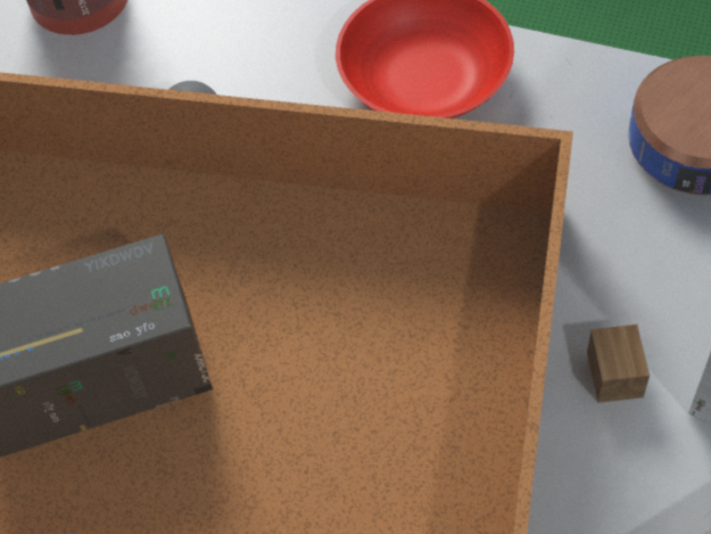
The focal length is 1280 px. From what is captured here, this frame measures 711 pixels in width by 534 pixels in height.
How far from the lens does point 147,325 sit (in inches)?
25.86

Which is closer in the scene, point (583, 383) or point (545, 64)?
point (583, 383)

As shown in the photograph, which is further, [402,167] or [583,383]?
[402,167]

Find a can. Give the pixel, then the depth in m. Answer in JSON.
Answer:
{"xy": [703, 124], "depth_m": 0.752}

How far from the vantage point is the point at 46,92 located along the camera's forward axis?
0.753 m

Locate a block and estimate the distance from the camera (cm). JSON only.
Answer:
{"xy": [618, 363], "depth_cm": 68.3}

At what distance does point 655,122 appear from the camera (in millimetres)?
755

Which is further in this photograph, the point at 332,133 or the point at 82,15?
the point at 82,15

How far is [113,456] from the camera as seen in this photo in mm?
699

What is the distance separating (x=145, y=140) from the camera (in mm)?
777

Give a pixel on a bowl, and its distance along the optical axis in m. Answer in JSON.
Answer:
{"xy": [424, 51], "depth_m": 0.835}

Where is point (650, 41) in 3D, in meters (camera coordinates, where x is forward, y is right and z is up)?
(1.865, 0.428, 0.327)

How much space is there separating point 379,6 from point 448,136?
0.154 m

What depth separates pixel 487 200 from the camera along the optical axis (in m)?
0.766

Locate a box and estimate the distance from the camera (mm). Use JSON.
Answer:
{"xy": [74, 346], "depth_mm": 653}

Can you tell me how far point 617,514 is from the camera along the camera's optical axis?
0.667 m

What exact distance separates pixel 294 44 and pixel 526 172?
0.203 meters

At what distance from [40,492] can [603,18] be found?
1404mm

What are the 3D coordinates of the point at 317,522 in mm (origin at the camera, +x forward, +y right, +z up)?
(672, -20, -133)

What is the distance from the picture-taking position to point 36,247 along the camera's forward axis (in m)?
0.774

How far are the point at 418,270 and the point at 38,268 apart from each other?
227 mm
